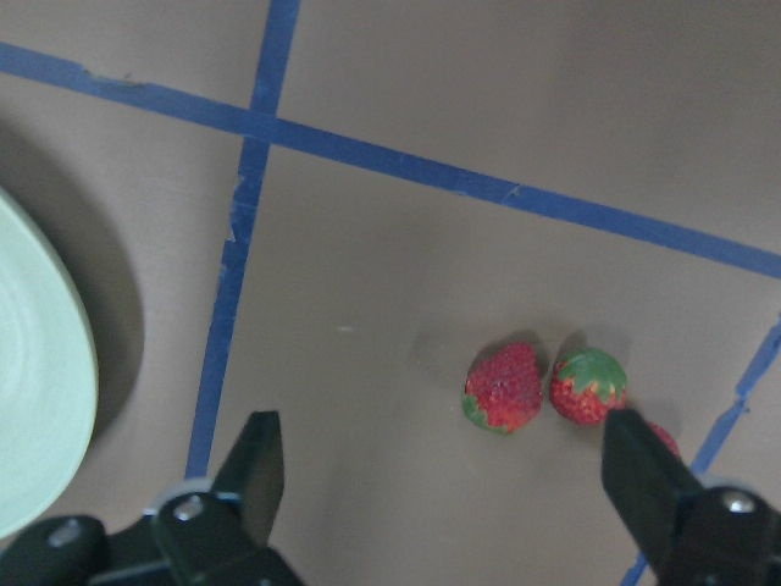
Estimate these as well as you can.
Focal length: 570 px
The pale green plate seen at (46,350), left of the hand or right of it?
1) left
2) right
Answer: 1)
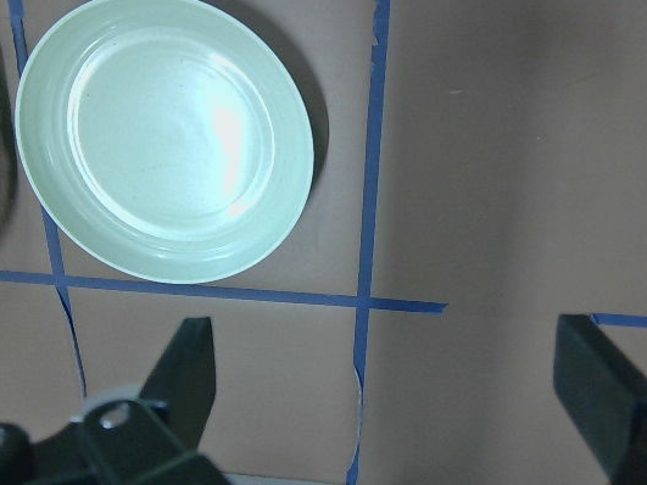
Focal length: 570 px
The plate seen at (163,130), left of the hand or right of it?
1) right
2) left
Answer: 2)
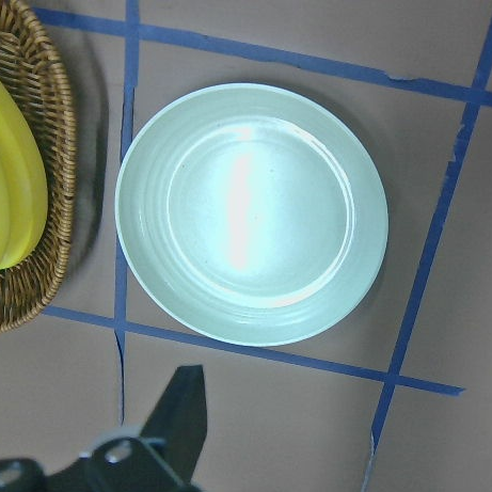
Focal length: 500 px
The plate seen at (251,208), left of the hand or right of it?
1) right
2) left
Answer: 2)
